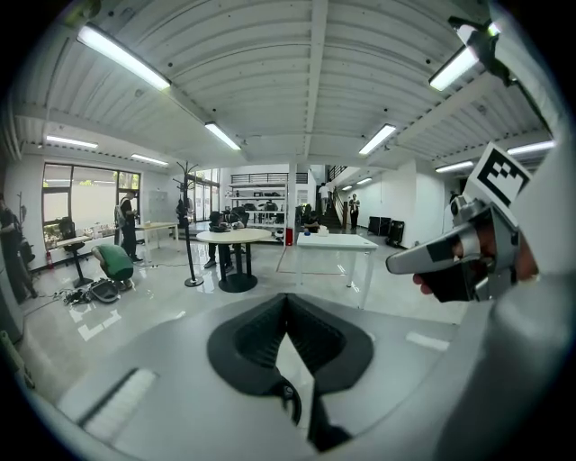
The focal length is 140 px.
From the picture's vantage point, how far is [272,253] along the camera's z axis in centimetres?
316.7

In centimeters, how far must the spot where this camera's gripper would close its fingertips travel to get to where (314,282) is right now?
193.4

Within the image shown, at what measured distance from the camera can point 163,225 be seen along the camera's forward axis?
7.976 ft

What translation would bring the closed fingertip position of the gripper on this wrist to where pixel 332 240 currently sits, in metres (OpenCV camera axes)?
(0.459, 0.041, 1.217)

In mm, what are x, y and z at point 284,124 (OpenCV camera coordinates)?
(-28, -2136, 2299)

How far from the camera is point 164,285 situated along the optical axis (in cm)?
143.9

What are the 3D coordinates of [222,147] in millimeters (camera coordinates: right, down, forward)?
(-1694, -2257, 3091)

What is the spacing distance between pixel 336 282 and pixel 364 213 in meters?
5.070

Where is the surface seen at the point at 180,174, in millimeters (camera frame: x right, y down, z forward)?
(-4193, -2280, 4349)

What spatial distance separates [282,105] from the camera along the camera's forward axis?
1751mm

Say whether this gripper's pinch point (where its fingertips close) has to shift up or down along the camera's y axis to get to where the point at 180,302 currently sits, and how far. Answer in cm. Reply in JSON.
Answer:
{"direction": "down", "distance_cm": 75.3}

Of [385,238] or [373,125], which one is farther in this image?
[385,238]

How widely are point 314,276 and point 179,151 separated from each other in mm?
4597

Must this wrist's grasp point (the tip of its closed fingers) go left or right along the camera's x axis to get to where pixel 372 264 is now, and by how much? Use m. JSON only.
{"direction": "right", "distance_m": 0.838}

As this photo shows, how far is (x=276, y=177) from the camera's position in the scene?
5215 mm

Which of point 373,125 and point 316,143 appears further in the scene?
point 316,143

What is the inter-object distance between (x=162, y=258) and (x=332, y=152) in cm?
512.8

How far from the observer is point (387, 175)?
4.173m

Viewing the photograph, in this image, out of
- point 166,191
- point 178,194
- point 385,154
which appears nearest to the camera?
point 385,154

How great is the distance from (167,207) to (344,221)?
6813 mm

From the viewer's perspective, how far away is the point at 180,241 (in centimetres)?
377.8

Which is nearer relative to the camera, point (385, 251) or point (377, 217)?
point (385, 251)

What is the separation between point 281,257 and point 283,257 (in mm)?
93

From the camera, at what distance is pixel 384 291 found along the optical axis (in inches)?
60.55

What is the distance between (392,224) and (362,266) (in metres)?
2.697

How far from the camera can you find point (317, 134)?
7.586 ft

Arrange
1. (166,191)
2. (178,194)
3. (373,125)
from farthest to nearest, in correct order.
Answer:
(178,194)
(166,191)
(373,125)
